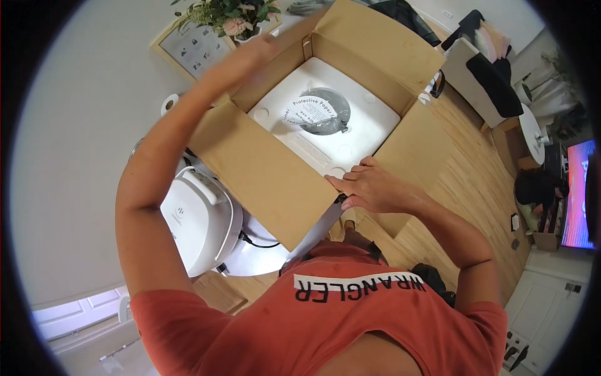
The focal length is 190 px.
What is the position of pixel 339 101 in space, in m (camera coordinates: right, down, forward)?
(0.094, -0.273, 0.487)

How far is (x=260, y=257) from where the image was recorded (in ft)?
1.89

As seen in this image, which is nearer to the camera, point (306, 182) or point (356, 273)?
point (356, 273)

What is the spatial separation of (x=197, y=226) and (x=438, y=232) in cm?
46.7

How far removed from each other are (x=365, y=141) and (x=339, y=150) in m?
0.07

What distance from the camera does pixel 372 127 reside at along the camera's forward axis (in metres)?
0.42

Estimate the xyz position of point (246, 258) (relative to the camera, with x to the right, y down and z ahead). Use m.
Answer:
(-0.189, 0.189, 0.576)

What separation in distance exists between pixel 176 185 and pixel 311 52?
49.9 cm

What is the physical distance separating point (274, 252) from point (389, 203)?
0.42 m

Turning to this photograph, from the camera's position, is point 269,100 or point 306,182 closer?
point 306,182

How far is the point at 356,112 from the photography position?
1.381 ft

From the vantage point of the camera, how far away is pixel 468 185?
1.19 m

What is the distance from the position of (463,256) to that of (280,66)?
1.836ft

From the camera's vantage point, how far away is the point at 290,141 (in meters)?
0.43

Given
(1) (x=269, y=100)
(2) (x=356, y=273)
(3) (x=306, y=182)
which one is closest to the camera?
(2) (x=356, y=273)

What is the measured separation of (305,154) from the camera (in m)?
0.43

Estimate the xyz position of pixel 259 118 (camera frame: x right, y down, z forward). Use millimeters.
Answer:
(-114, -198, 438)

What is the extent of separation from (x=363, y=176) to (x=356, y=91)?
0.881 feet

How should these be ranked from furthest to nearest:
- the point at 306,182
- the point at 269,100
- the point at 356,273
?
the point at 269,100, the point at 306,182, the point at 356,273

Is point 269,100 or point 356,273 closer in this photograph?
point 356,273

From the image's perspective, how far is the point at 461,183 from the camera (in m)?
1.19

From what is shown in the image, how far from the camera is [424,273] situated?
1033mm

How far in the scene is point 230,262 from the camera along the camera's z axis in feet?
1.89
